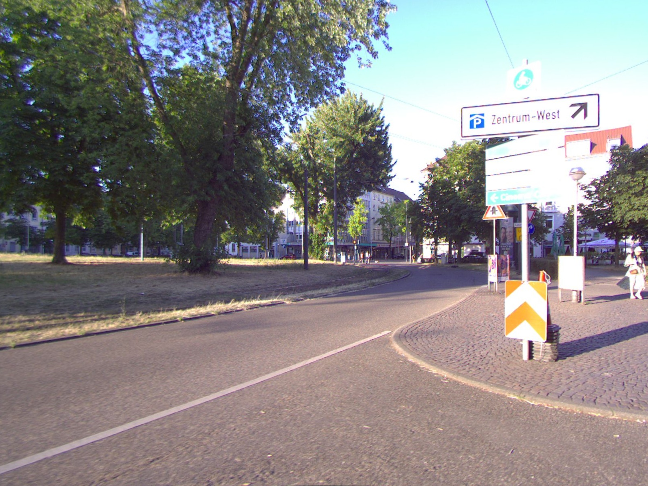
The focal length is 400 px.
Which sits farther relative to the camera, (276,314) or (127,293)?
(127,293)

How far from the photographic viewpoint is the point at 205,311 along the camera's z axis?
31.5 ft

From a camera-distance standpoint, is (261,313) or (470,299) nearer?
(261,313)

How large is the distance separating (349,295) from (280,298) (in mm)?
2365

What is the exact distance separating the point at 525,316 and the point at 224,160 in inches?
617

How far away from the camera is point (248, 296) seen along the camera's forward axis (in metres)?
12.2

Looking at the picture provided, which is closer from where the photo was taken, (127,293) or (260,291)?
(127,293)

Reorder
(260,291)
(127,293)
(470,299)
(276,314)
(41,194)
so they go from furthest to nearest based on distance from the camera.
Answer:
(41,194)
(260,291)
(127,293)
(470,299)
(276,314)

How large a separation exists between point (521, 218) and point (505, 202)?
751 inches

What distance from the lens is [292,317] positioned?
8.84m

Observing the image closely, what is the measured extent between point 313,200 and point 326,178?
3045 millimetres

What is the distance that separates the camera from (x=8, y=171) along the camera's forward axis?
17.9 meters

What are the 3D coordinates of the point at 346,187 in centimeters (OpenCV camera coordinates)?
(246, -580, 4371)

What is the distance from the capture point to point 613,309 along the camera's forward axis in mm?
9497

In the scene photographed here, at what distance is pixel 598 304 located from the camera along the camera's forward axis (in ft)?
33.2

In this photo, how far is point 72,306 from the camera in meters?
10.7

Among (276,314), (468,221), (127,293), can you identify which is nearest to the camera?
(276,314)

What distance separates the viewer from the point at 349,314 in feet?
29.7

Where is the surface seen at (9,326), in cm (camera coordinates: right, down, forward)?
(-622, 159, 799)

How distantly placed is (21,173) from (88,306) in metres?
13.6

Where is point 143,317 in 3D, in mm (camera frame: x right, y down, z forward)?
(-3970, 1572, 8819)

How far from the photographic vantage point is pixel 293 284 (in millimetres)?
17689

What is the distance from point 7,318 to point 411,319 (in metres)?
8.76
